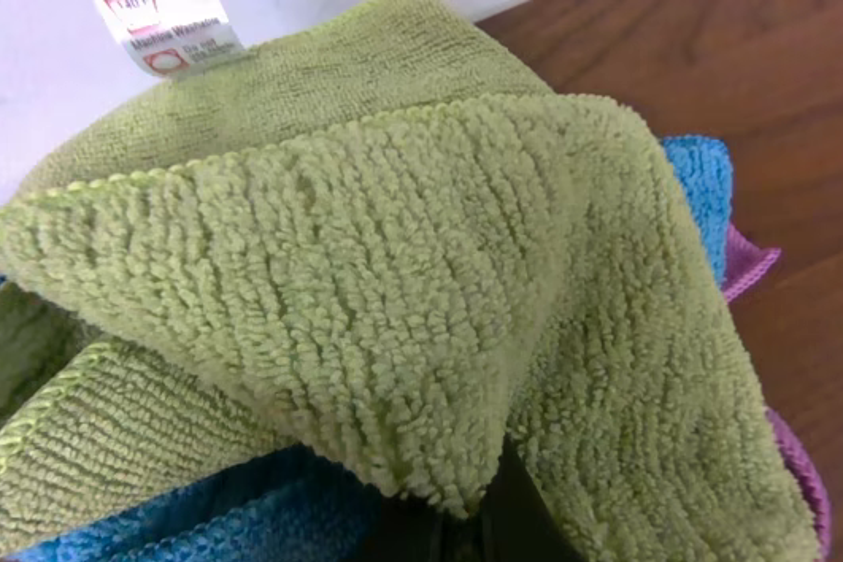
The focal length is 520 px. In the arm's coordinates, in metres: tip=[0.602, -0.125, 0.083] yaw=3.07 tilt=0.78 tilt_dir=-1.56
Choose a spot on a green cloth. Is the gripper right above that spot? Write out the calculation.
Green cloth: at (388, 286)
Going straight down, the gripper lands at: (474, 472)
Offset right in the picture: about -0.007 m
Offset up in the picture: about 0.026 m
Picture right, in the arm's axes = (cos(yaw), sin(yaw)) = (cos(3.07), sin(3.07)) = (-0.997, 0.072)
Picture up, in the arm's axes = (-sin(yaw), cos(yaw)) = (-0.072, -0.997)
Move = offset right * picture right + offset up * picture up = -0.007 * (-0.997, 0.072) + 0.026 * (-0.072, -0.997) = (0.005, -0.026) m
Goal = tip + move = (0.602, -0.125) + (0.005, -0.026) = (0.607, -0.151) m
Length of the move = sqrt(0.005^2 + (-0.026)^2) = 0.026 m
Lined up (within 0.02 m)? 0.026 >= 0.02, so no
